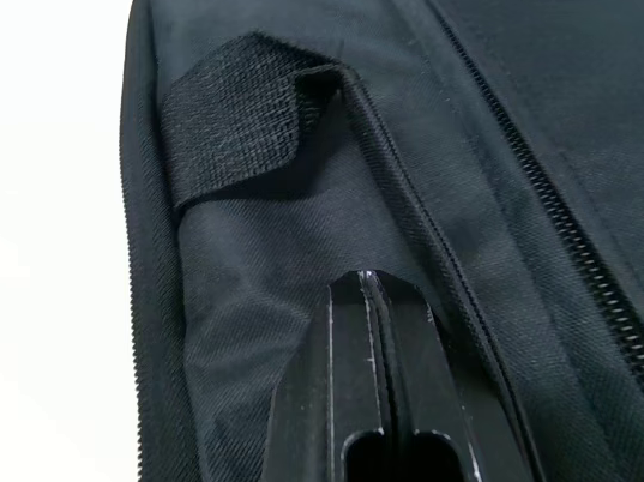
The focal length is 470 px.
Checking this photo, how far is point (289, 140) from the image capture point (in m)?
0.107

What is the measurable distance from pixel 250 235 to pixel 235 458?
47 mm

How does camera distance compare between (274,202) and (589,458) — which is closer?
(589,458)

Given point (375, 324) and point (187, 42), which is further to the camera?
point (187, 42)

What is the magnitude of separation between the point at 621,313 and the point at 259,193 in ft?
0.250

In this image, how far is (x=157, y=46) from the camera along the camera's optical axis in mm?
146

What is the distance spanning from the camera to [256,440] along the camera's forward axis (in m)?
0.081

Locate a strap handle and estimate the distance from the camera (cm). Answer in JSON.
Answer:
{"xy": [235, 121], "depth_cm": 11.2}

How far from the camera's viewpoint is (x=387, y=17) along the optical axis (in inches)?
5.38

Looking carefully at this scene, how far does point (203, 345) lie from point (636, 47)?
0.440ft

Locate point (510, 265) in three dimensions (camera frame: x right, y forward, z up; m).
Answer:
(0.035, 0.088, -0.005)

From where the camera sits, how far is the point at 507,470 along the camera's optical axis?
5.5 cm

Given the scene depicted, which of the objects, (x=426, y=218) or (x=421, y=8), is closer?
(x=426, y=218)

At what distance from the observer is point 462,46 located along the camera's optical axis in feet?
0.410

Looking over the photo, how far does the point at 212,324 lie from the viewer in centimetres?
9.6

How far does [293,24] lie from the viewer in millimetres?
137

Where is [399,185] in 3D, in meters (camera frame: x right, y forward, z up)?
(0.016, 0.097, 0.011)

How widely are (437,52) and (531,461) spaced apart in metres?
0.101
